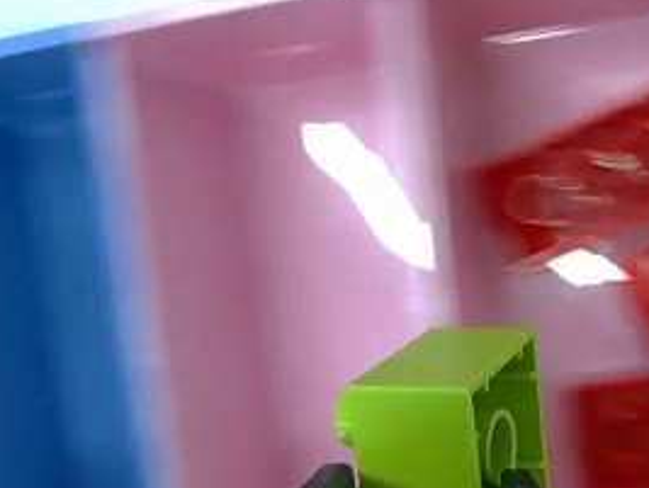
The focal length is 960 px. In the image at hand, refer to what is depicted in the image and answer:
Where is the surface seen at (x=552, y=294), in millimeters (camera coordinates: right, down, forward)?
(66, 15, 271)

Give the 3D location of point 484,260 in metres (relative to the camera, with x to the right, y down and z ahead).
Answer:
(0.046, 0.005, 0.270)

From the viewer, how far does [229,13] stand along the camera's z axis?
0.228m

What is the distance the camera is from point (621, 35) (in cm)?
26.4

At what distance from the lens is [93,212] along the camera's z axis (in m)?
0.325

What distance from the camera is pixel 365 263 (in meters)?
0.293

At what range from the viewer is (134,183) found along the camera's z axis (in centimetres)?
24.8

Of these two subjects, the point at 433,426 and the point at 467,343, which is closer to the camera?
the point at 433,426

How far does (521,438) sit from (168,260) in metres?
0.136

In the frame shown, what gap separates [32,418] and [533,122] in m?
0.183

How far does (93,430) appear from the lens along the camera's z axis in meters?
0.327

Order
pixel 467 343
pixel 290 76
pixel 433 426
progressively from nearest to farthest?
1. pixel 433 426
2. pixel 467 343
3. pixel 290 76

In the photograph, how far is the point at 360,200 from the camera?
0.294 m

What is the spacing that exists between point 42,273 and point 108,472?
0.069 meters

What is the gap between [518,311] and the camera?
274 millimetres

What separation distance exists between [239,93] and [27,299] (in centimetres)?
9.8

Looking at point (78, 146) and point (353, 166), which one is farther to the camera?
point (78, 146)

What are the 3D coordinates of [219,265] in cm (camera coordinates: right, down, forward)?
(-3.0, 0.7, 28.7)

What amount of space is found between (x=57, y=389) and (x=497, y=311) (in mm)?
152

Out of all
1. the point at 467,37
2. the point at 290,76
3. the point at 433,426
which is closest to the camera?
the point at 433,426

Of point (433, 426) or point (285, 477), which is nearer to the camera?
point (433, 426)

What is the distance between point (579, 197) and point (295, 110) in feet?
0.311

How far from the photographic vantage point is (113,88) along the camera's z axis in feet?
0.809
